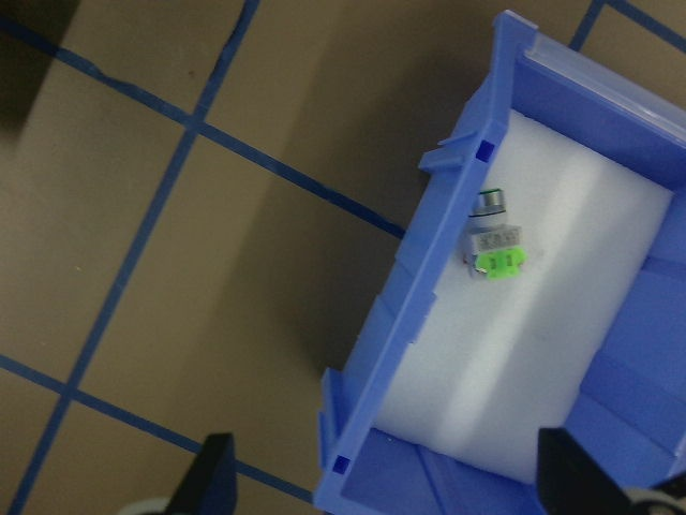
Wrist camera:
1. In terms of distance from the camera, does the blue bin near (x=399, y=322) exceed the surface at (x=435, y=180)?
No.
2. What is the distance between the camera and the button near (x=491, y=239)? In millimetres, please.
Somewhere near 395mm.
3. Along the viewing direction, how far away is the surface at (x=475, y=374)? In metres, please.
About 0.421m.
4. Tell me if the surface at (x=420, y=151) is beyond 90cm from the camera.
No.
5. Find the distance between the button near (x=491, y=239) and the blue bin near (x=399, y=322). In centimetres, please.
About 15.3cm.
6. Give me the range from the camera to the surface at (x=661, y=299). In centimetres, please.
The surface at (x=661, y=299) sits about 38.5cm away.
